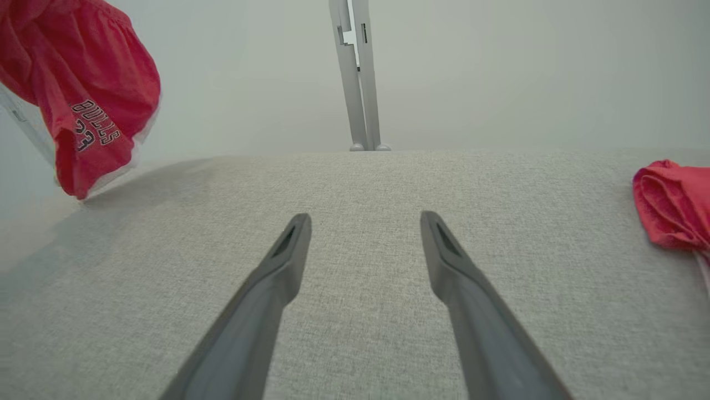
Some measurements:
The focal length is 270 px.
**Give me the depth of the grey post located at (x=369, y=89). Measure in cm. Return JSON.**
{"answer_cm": 62.4}

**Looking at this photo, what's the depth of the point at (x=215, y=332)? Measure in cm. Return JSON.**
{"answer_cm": 6.1}

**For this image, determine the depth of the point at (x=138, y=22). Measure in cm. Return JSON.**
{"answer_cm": 65.6}

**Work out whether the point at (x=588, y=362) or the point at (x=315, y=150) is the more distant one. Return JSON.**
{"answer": "point at (x=315, y=150)"}

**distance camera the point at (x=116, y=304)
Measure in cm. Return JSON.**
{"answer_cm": 20.8}

